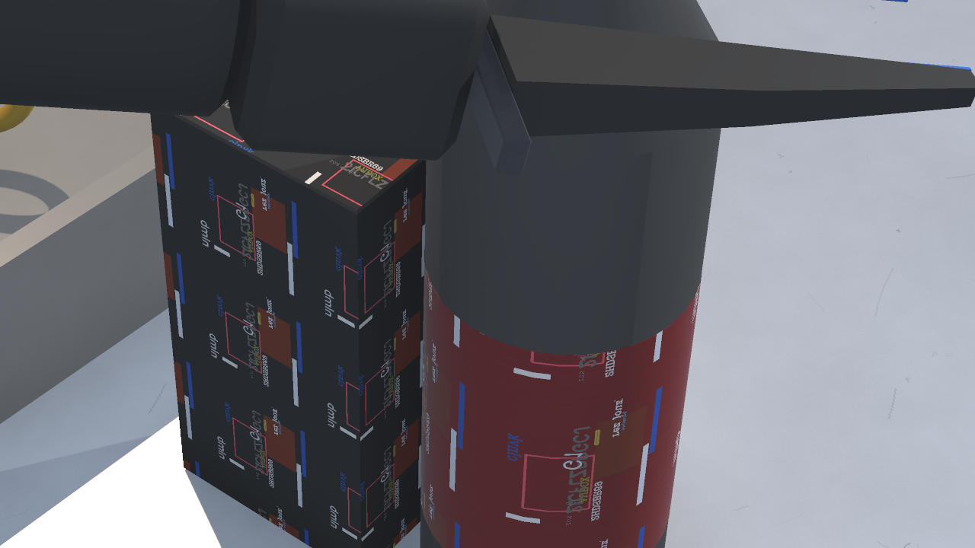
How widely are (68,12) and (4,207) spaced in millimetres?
512

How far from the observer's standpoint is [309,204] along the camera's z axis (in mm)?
694

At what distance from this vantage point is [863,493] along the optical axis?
842 millimetres

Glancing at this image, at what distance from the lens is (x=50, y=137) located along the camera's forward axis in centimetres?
97.3

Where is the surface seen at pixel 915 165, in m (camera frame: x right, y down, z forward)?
(0.189, -0.048, 0.982)

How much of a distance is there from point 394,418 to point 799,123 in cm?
31.3

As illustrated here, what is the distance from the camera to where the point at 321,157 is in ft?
2.295

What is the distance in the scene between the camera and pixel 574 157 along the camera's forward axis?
24.40 inches

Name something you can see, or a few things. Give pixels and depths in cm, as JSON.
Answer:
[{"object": "box", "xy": [296, 328], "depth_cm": 73.8}]

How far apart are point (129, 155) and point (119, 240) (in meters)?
0.117

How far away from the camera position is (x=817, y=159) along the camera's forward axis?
3.225ft

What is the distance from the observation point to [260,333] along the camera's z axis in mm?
754

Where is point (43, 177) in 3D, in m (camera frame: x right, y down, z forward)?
(-0.190, -0.041, 0.954)

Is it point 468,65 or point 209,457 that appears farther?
point 209,457

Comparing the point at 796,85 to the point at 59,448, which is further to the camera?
the point at 59,448

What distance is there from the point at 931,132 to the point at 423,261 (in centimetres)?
35.0

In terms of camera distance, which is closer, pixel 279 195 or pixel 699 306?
pixel 279 195

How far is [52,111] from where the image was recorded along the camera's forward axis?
0.986 metres
